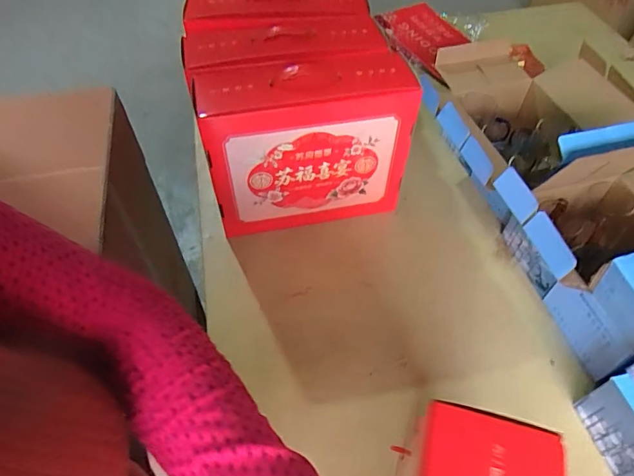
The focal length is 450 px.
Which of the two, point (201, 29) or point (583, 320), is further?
point (201, 29)

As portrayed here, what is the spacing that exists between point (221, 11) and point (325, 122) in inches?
13.37

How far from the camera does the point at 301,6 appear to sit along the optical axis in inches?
30.95

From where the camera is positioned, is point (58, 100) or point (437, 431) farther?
point (58, 100)

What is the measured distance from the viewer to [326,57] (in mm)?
714

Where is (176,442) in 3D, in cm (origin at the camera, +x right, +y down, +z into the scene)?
(-9.3, 13.6, 30.0)

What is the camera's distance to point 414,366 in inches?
27.78

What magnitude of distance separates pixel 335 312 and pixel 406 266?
15.9 centimetres

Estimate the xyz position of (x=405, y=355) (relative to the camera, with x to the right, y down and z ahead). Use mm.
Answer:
(140, 184, 713)

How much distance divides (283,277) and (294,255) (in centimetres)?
4.7

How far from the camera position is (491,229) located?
0.844m

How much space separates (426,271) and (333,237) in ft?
0.578

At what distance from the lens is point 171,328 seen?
0.348 m

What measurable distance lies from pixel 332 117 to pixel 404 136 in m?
0.134

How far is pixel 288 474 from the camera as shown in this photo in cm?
28.3

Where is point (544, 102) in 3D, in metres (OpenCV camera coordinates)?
(0.459, -0.274, 0.913)

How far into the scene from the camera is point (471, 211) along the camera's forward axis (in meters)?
0.864

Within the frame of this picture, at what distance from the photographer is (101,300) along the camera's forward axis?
0.323 metres

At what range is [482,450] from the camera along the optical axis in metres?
0.370

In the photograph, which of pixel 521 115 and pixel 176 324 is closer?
pixel 176 324

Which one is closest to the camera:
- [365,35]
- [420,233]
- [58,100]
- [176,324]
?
[176,324]

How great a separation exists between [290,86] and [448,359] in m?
0.484

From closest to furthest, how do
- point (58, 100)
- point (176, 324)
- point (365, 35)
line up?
point (176, 324) → point (365, 35) → point (58, 100)
